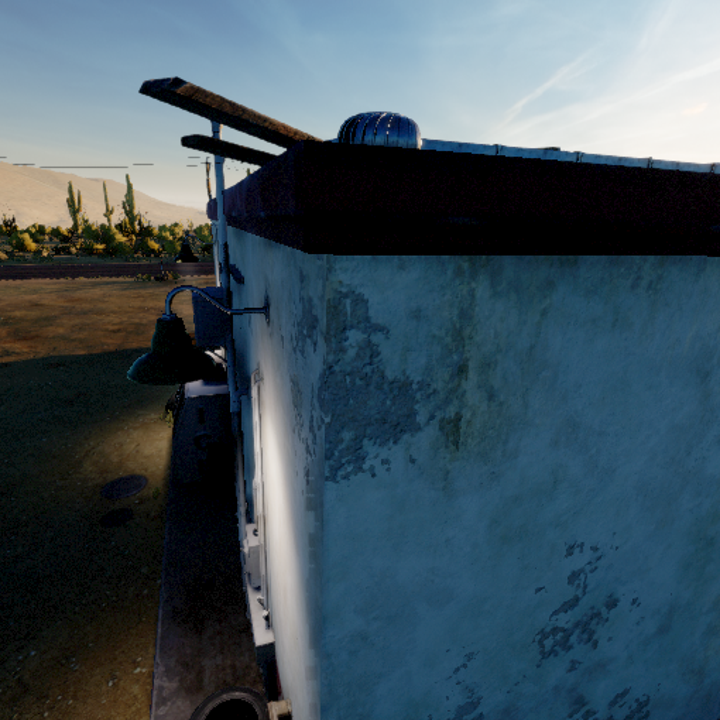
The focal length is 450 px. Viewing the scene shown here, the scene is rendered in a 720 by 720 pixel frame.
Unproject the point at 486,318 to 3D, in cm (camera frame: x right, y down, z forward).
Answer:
(41, -13, 150)

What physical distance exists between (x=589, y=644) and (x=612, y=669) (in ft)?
1.15

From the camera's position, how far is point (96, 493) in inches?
276

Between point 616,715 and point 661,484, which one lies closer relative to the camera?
point 661,484

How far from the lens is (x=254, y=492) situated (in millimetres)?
3634

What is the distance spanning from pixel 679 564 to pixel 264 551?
2551 mm

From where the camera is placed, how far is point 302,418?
1.75 meters

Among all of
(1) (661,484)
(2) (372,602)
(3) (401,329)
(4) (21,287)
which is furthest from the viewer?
(4) (21,287)

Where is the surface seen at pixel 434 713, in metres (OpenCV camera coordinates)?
(0.35, 1.66, 2.06)

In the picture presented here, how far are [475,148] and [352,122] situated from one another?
1680 mm

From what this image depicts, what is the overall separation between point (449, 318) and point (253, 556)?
10.0 ft

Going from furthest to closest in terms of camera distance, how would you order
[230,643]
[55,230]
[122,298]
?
[55,230] > [122,298] > [230,643]

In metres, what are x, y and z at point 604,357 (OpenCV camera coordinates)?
(0.92, -0.01, 1.73)

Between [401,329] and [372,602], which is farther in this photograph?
[372,602]

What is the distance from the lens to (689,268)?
1740 mm

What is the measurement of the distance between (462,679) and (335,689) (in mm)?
647

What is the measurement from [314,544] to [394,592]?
1.22 feet

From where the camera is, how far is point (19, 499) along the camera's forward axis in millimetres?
6922

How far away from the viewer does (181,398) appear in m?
7.25

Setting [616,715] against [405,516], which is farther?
[616,715]

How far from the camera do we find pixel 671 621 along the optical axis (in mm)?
2506

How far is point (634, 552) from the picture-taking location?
7.17 ft

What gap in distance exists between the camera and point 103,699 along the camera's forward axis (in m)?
3.90
